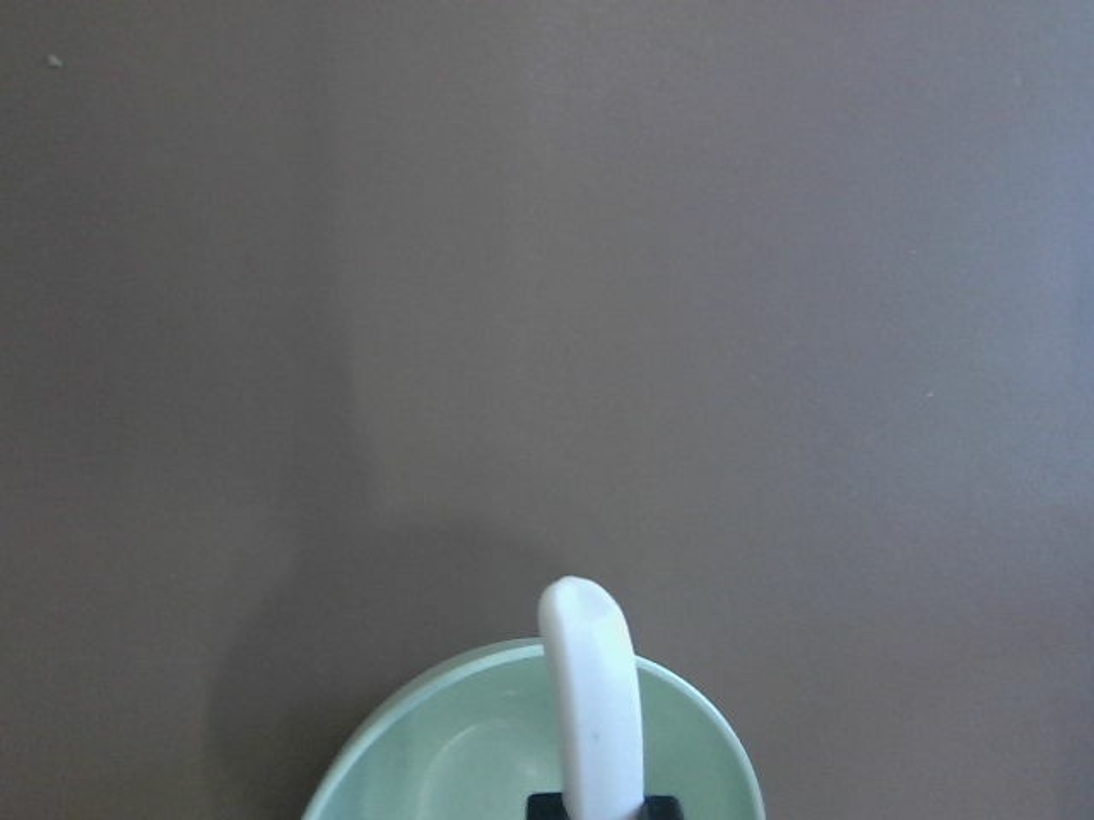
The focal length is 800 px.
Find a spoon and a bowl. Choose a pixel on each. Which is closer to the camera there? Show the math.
Spoon: at (587, 692), depth ≈ 14.0 cm
Bowl: at (462, 761), depth ≈ 25.1 cm
Compare the depths: 14.0 < 25.1
Closer: spoon
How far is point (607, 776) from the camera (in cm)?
13.8
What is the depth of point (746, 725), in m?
0.285
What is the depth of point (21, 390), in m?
0.224
